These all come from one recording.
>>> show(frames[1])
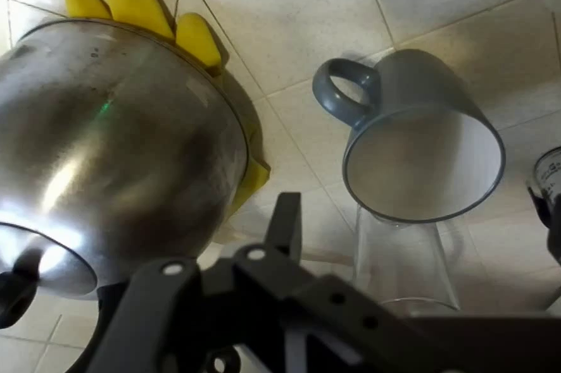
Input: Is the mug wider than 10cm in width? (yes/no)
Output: No.
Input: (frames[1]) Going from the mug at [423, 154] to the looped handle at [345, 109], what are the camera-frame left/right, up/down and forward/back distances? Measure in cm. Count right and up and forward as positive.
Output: -5.0, 2.6, -2.1
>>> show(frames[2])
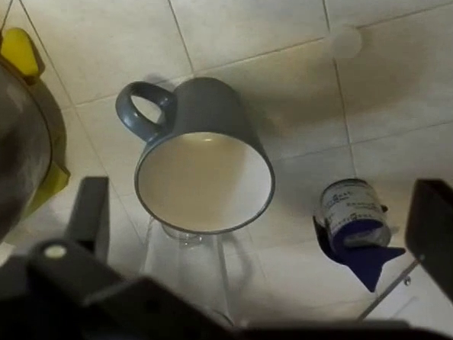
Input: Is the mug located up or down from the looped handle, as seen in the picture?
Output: down
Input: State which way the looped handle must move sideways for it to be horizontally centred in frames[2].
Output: right
